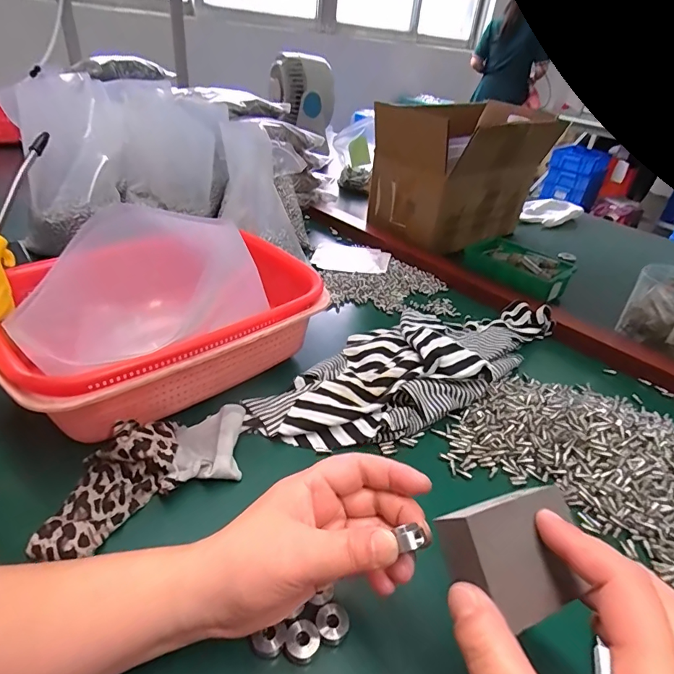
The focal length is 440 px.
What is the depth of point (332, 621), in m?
0.263
